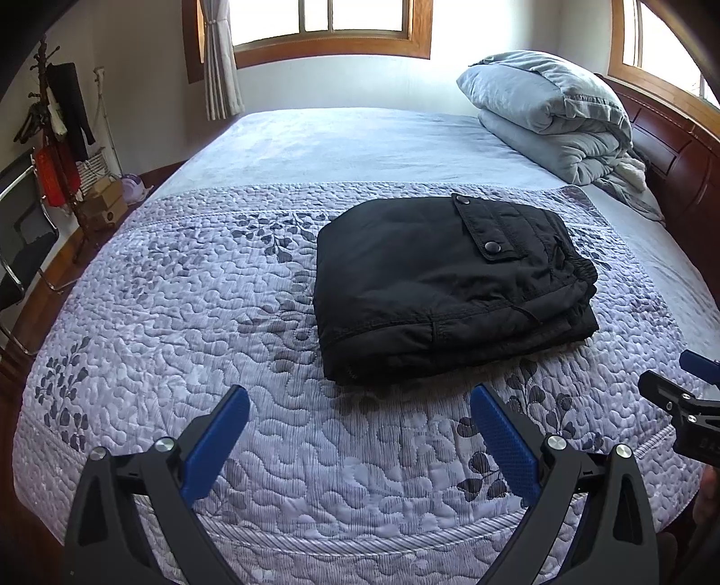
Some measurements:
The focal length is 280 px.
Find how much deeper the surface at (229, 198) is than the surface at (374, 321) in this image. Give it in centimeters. 30.3
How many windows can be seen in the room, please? There are two windows in view.
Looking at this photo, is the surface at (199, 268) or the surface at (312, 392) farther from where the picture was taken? surface at (199, 268)
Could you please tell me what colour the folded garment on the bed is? The folded garment is black.
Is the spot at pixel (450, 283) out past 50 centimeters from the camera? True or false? false
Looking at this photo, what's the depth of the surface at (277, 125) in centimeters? 92.4
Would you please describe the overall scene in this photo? The photo shows a bedroom with a large bed covered by a quilted, leaf-patterned spread, on which a folded garment lies. A pile of folded bedding sits near the headboard, and a chair and a coat stand with hanging items are on the left. Gripper jaws are visible along the lower part of the view.
